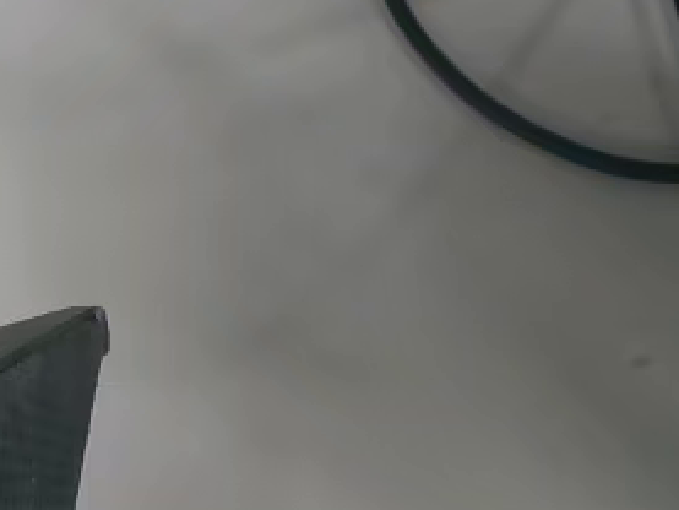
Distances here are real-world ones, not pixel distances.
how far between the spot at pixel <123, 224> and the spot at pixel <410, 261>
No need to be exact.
About 5 centimetres
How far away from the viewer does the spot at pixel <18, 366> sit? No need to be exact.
About 8 centimetres
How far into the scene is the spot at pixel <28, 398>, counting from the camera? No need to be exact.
About 8 centimetres
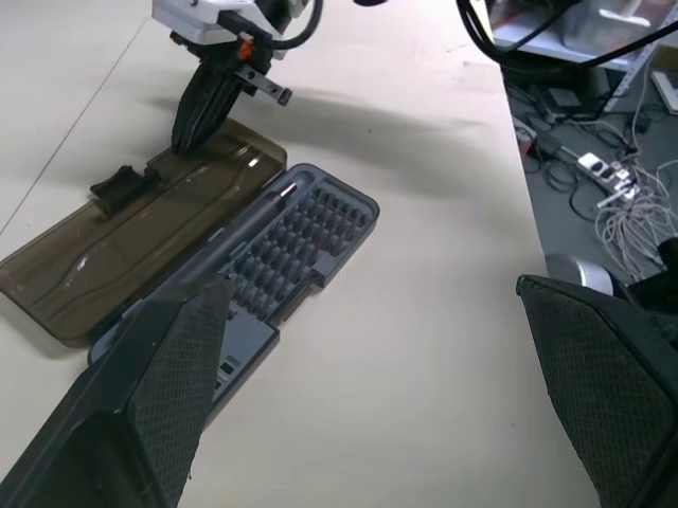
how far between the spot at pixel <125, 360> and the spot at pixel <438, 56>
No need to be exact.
About 49 centimetres
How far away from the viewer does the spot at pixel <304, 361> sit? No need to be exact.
About 25 centimetres
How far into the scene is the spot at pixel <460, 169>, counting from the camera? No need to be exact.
About 36 centimetres
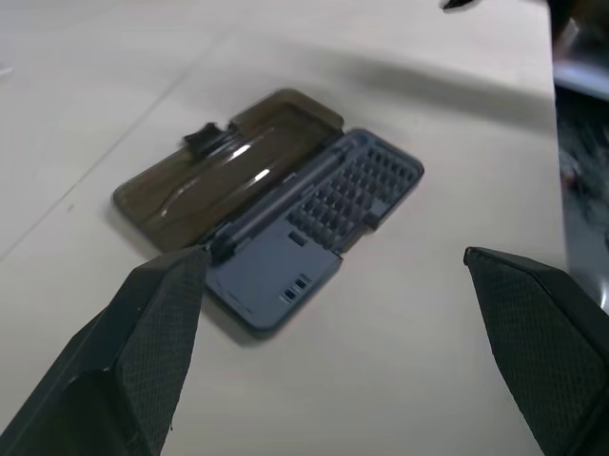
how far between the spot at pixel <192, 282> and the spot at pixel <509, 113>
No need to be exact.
About 43 centimetres
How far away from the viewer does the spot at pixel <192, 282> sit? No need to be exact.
About 9 centimetres
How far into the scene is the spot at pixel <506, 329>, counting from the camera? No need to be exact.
About 8 centimetres
